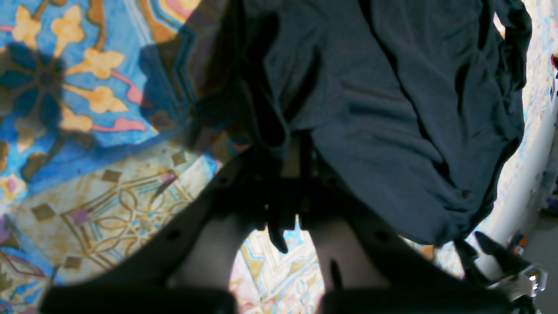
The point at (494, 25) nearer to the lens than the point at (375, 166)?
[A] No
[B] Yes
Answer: [A] No
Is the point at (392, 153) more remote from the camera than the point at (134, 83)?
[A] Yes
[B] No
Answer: [A] Yes
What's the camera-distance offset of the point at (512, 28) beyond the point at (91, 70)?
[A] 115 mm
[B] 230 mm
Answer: [B] 230 mm
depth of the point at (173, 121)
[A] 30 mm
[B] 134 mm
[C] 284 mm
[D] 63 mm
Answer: [B] 134 mm
